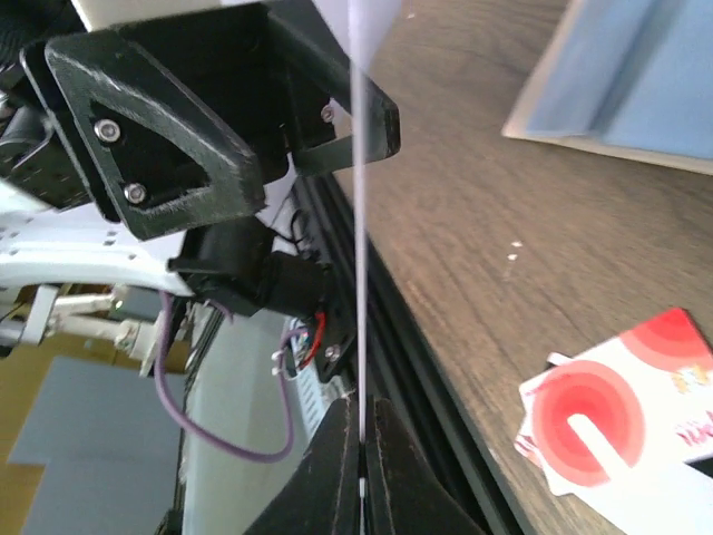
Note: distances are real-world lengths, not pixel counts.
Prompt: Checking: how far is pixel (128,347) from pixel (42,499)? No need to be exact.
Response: 234 cm.

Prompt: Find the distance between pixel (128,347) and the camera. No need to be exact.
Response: 130 cm.

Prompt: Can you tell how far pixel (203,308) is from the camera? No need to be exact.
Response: 102 cm.

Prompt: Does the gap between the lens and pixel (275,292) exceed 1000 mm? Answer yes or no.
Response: No.

